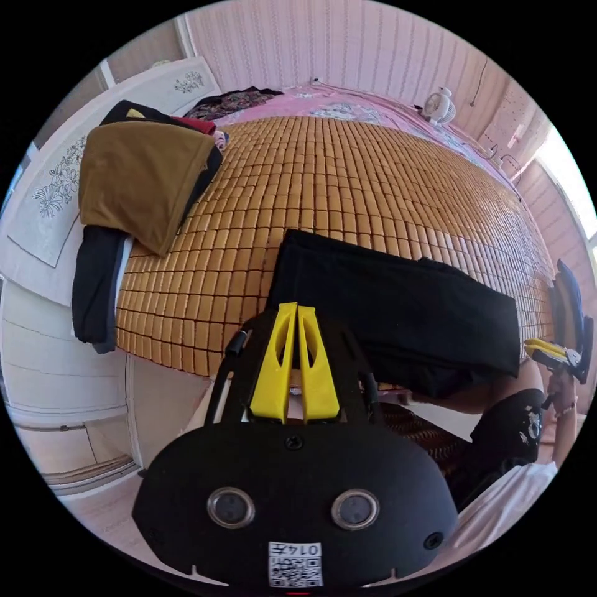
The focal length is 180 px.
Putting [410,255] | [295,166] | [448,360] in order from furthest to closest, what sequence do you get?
[295,166] > [410,255] > [448,360]

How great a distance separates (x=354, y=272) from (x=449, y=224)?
1.002ft

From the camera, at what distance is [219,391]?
64 mm

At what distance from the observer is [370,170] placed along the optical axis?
1.104ft

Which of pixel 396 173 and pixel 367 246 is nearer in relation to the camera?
pixel 367 246

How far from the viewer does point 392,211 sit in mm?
294

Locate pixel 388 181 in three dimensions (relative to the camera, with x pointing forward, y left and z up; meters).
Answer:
(0.327, -0.211, 0.294)

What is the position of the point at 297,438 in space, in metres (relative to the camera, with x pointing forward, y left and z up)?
(0.047, 0.001, -0.043)

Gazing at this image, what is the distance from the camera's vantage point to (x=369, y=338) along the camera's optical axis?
8.78 inches

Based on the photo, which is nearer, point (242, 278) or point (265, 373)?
point (265, 373)

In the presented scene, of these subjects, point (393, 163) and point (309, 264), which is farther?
point (393, 163)

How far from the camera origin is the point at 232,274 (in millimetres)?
270

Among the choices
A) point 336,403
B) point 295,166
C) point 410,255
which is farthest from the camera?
point 295,166

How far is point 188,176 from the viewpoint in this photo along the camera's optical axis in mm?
249

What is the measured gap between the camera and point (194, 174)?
0.256 meters

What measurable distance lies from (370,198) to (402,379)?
1.117 feet

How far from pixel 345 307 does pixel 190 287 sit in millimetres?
258

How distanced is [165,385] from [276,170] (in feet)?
3.414

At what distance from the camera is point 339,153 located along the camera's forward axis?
13.94 inches

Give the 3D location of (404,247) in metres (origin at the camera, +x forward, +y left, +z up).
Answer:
(0.273, -0.186, 0.102)

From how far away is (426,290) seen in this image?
237 mm

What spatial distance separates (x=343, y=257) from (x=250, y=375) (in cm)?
22.9

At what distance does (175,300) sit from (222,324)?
0.111m
